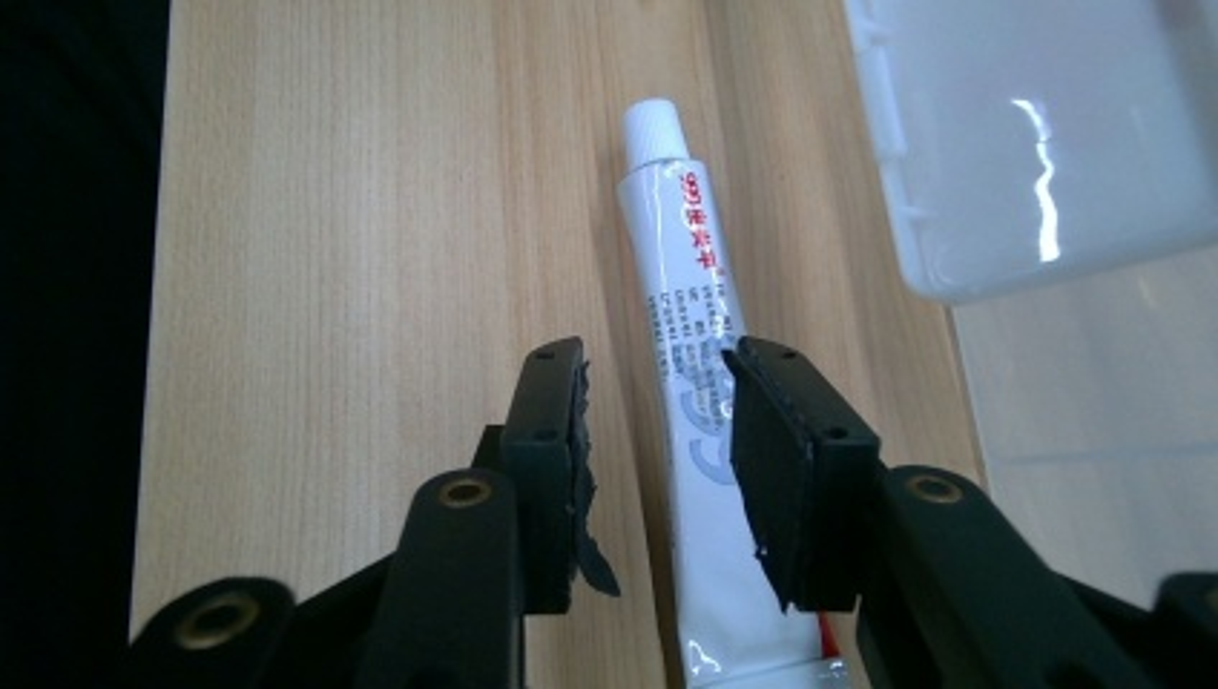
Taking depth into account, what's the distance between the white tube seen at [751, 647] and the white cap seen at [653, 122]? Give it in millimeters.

About 117 mm apart.

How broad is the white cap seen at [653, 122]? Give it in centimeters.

I'd say 1.3 cm.

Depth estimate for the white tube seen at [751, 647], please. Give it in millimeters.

128 mm.

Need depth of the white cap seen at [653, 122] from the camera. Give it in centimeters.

Approximately 14.4 cm.

